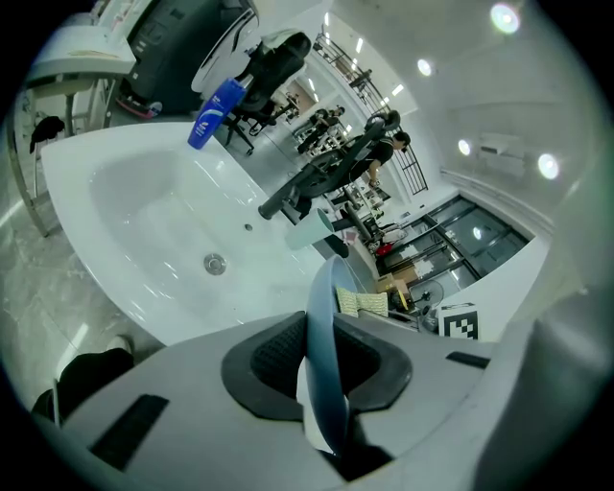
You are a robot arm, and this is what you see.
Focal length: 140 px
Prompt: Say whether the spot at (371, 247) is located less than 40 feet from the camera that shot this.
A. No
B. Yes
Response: B. Yes

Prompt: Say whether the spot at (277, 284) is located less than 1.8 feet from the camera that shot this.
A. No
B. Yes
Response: B. Yes

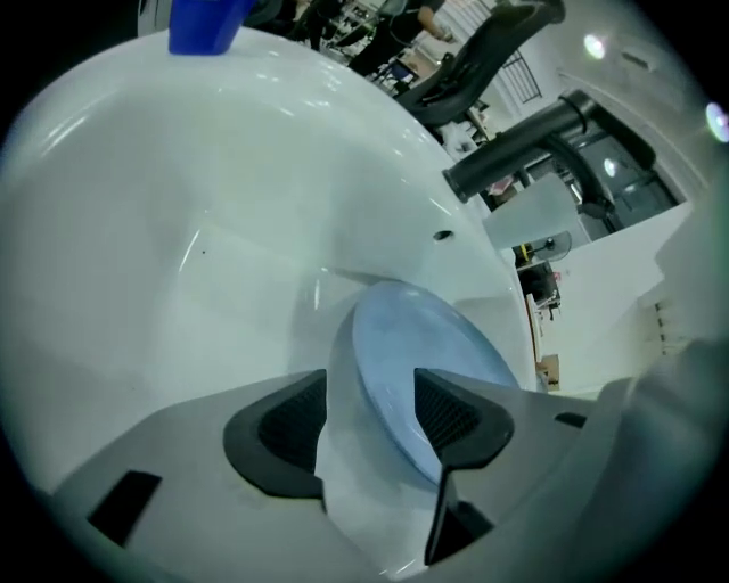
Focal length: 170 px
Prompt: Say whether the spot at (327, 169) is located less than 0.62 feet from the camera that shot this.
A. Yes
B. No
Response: A. Yes

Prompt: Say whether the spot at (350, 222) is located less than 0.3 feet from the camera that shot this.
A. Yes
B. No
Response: B. No

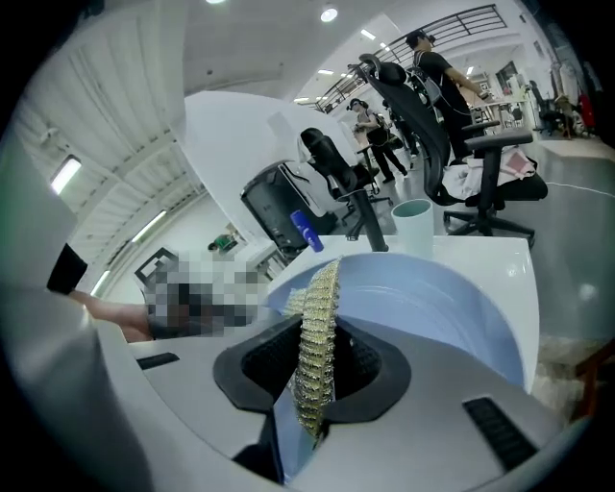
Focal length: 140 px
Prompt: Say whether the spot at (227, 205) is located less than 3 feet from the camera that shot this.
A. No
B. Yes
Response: A. No

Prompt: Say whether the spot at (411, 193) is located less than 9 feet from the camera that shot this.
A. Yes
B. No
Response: A. Yes

